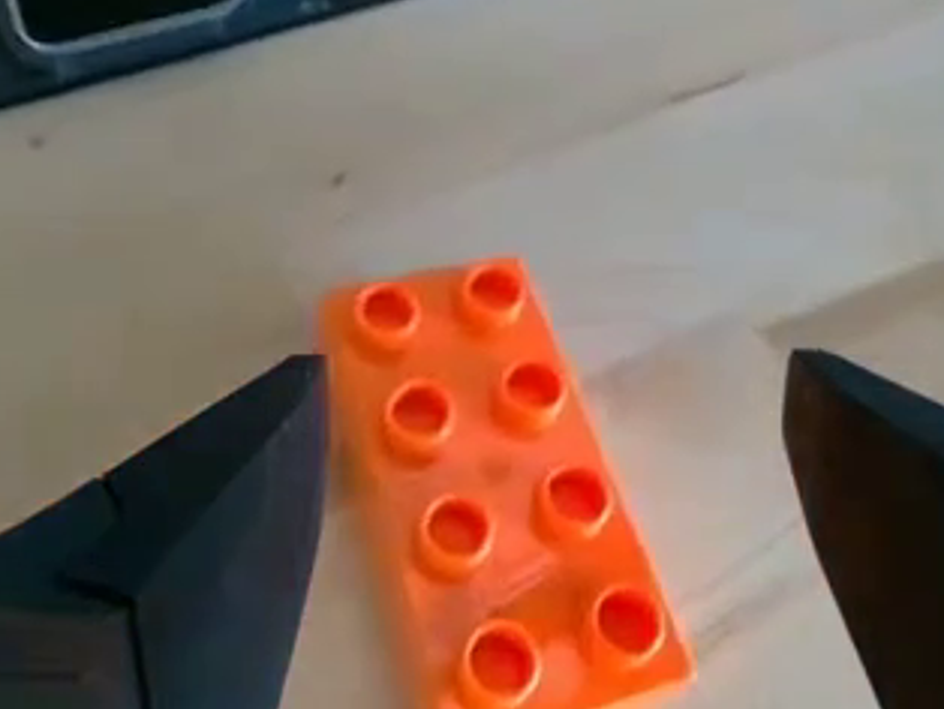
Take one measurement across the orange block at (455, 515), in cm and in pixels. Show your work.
True size ≈ 3.2 cm
Opposite edges: (371, 539), (611, 472)
Size in pixels = √((611 − 371)² + (539 − 472)²) = 249 px
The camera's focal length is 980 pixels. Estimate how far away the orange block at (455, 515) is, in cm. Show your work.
Distance from the camera = focal length × true size ÷ size in pixels = 980 × 3.2 ÷ 249 = 12.6 cm
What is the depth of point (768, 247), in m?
0.188
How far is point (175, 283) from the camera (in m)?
0.160
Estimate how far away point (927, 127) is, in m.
0.220
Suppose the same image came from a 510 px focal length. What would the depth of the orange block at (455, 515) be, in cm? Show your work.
Distance from the camera = focal length × true size ÷ size in pixels = 510 × 3.2 ÷ 249 = 6.6 cm
